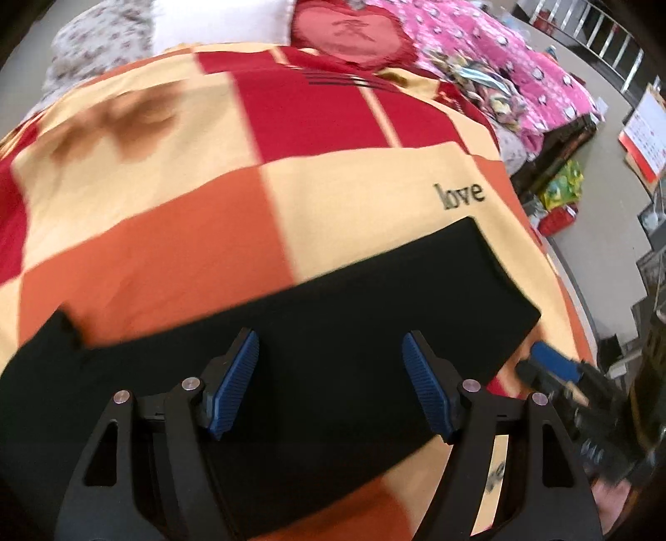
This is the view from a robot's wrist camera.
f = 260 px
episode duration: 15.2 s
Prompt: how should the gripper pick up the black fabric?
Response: Pinch it gently near an edge and lift slowly so the blanket underneath doesn't come along.

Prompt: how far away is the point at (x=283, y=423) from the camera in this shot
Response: 110 millimeters.

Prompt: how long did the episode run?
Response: The episode ran for 15.2 s.

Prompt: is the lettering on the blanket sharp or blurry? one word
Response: Sharp

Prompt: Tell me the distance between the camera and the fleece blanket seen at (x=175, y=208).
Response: 154 millimeters.

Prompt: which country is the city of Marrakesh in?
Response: Marrakesh is in Morocco.

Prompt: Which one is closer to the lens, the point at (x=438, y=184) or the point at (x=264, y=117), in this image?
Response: The point at (x=264, y=117).

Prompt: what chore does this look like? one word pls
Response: Folding

